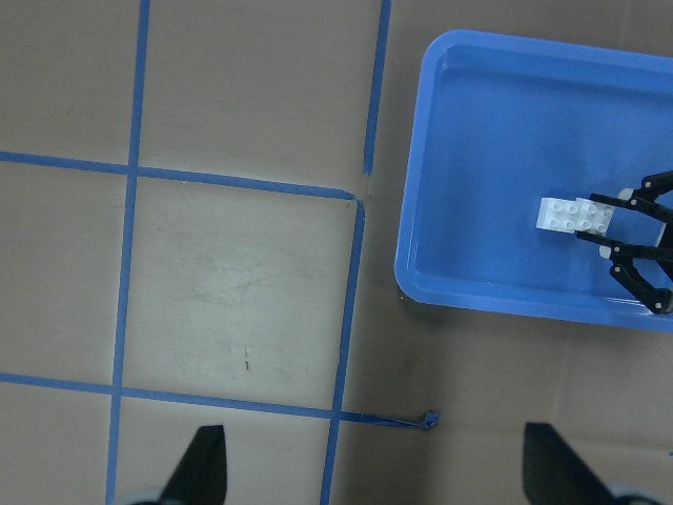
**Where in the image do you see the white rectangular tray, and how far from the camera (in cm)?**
I can't answer that: there isn't a white rectangular tray in the photo.

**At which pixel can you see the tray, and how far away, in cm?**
(x=505, y=125), 49.9 cm

